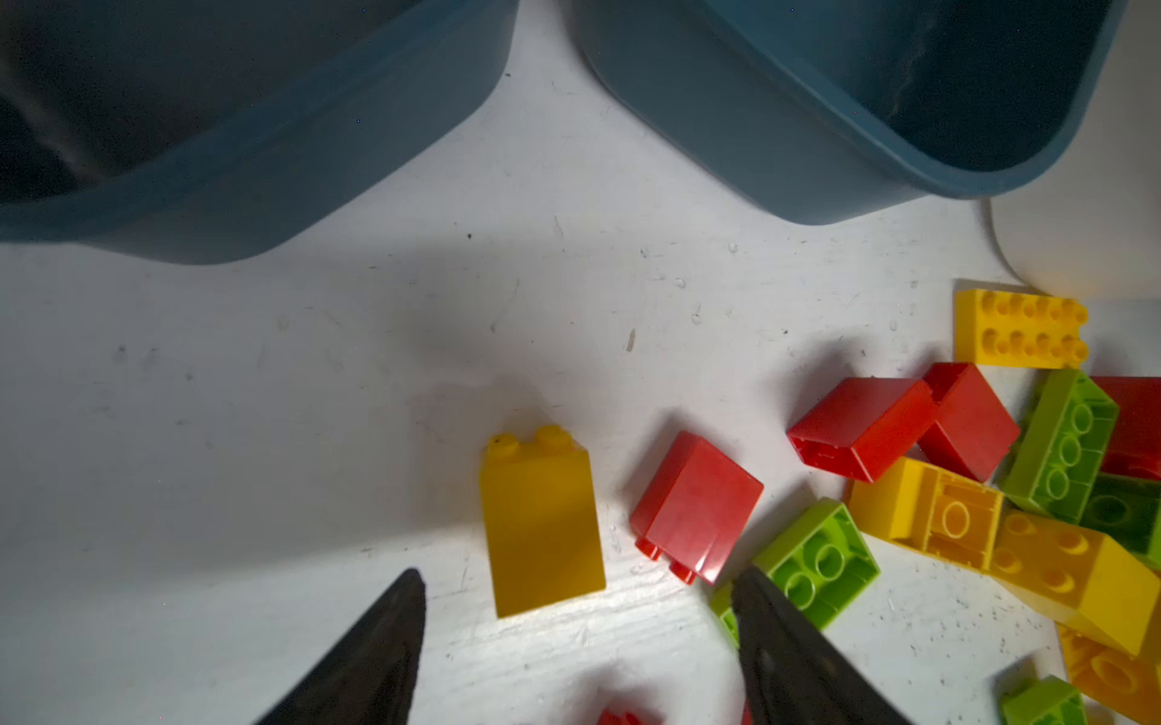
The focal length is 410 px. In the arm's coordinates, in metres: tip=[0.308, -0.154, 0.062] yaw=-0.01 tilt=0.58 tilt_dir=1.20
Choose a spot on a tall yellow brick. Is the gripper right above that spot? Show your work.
Tall yellow brick: at (539, 527)
Spot straight below the gripper: (555, 547)
Offset right in the image ≈ -0.005 m
Offset up in the image ≈ 0.006 m
Image right, in the arm's axes = (cos(yaw), sin(yaw)) = (cos(-0.01), sin(-0.01)) = (1.000, -0.010)
Image up, in the arm's axes = (-sin(yaw), cos(yaw)) = (0.010, 1.000)
Move = offset right × image right + offset up × image up = -0.005 × (1.000, -0.010) + 0.006 × (0.010, 1.000) = (-0.005, 0.006) m
New position = tip + move = (0.308, -0.154) + (-0.005, 0.006) = (0.303, -0.148) m
Length of the move = √((-0.005)² + 0.006²) = 0.008 m
Lined up (within 0.02 m)? 0.008 < 0.02, so yes
